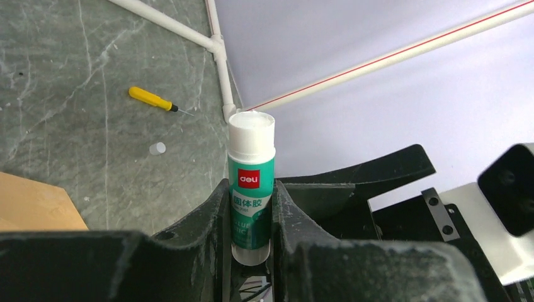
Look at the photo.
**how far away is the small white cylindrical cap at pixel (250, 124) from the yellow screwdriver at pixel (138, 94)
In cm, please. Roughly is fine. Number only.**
44

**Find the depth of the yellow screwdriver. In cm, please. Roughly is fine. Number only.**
47

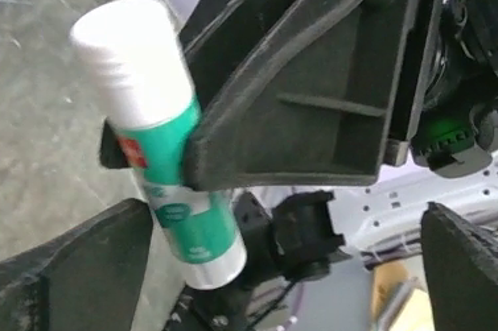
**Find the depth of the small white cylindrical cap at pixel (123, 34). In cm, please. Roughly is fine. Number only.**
11

